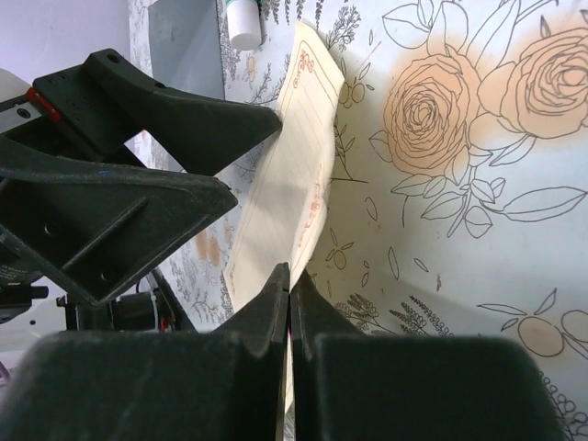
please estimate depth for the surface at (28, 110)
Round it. ~18 centimetres
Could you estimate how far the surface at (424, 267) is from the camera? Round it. ~13 centimetres
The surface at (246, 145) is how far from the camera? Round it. ~22 centimetres
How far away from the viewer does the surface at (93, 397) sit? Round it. ~3 centimetres
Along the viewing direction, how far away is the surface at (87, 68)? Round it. ~21 centimetres
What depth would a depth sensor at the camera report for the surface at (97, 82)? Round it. ~22 centimetres
